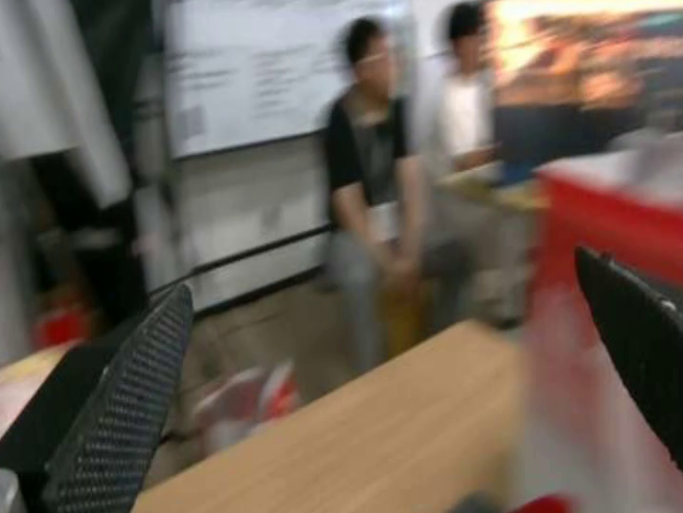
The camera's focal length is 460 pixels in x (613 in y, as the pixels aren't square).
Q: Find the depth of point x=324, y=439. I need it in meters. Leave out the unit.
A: 0.61
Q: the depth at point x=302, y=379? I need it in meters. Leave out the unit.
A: 2.06
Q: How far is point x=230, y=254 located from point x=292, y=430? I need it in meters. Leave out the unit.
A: 1.98
